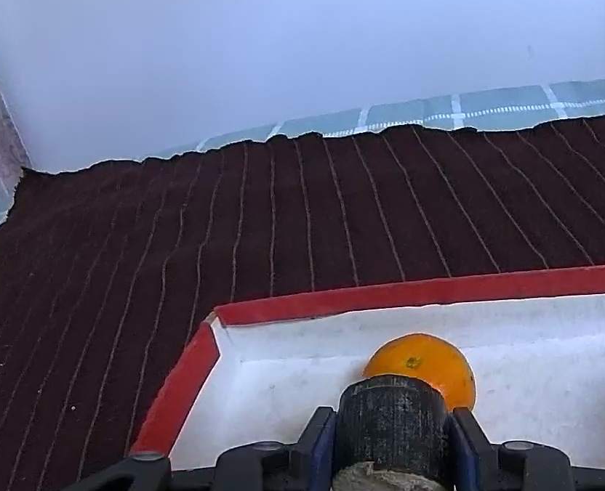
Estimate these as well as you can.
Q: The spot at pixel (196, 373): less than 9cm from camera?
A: No.
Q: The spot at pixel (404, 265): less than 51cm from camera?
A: Yes.
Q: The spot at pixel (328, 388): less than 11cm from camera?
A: No.
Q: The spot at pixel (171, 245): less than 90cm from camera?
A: Yes.
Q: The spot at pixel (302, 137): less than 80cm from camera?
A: Yes.
